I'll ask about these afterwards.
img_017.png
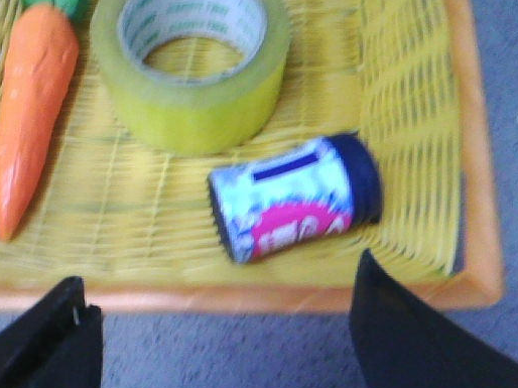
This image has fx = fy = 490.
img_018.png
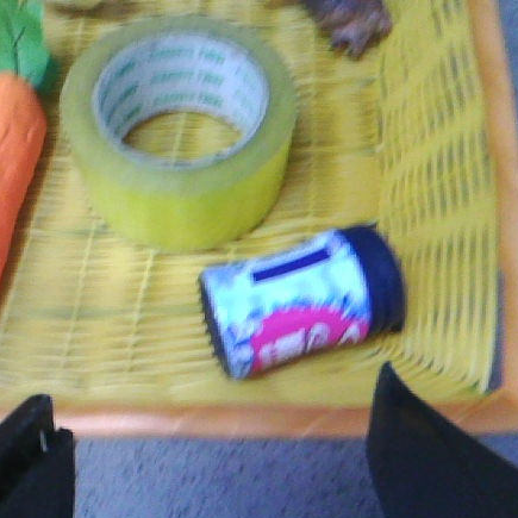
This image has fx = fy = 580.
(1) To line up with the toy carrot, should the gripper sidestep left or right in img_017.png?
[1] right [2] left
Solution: 2
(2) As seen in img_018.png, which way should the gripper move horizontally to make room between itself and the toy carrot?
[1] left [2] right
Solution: 2
